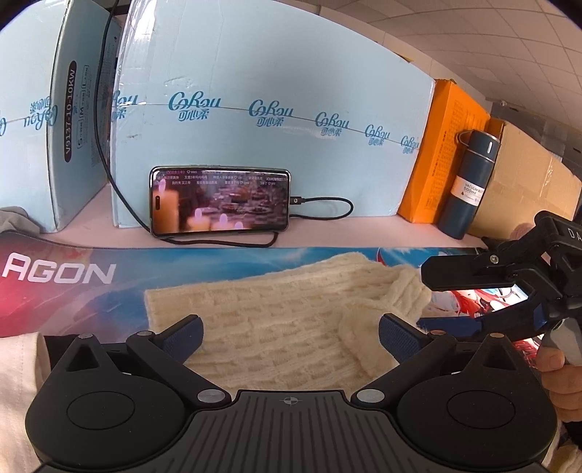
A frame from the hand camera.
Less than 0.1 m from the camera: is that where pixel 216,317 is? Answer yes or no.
no
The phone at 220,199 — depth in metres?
Roughly 0.279 m.
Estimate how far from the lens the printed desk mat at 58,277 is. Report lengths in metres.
I'd say 0.171 m.
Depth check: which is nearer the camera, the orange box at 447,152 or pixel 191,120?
Looks like pixel 191,120.
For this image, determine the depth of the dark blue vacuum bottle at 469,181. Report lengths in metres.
About 0.418 m.
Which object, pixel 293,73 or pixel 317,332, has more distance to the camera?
Pixel 293,73, by depth.
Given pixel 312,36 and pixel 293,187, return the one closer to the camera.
Should be pixel 312,36.
